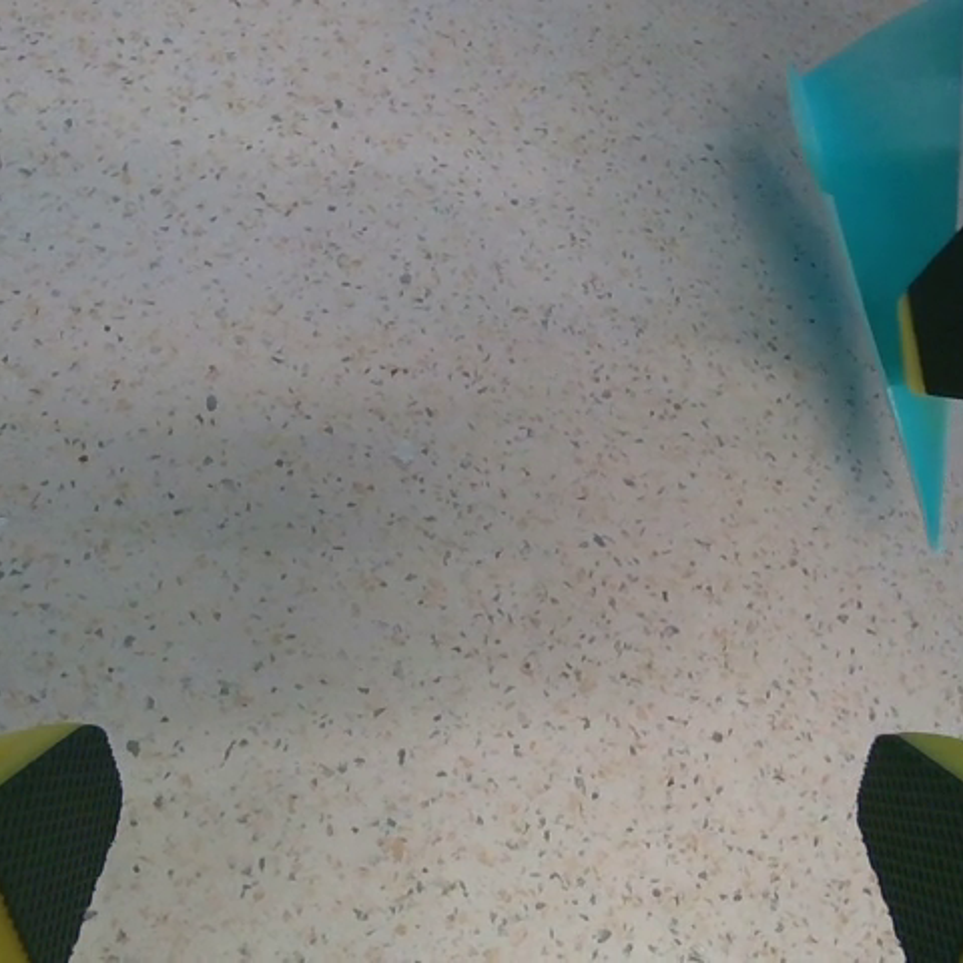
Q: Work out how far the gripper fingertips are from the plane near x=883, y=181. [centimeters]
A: 29.0 centimeters
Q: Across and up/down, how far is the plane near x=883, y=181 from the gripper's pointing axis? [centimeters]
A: 14.7 centimeters right, 4.1 centimeters up
